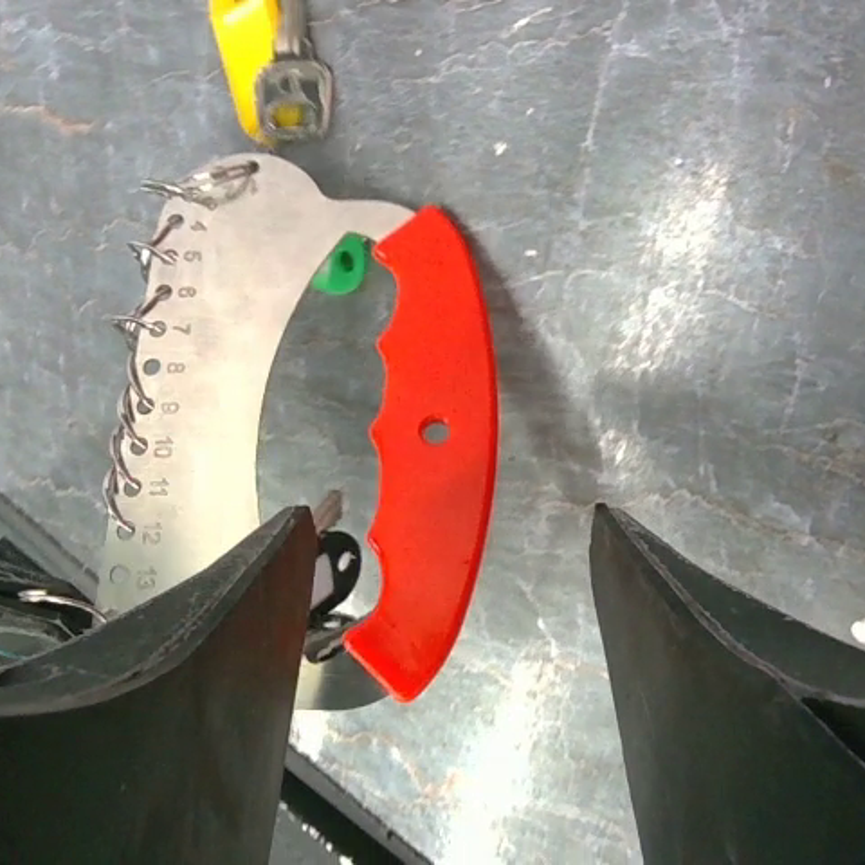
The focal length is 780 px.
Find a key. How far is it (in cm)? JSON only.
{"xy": [298, 76], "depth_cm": 21.0}
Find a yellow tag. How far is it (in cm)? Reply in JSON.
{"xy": [249, 54], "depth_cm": 21.2}
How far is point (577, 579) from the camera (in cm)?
20.0
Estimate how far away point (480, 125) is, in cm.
18.7
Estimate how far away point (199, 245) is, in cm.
20.5
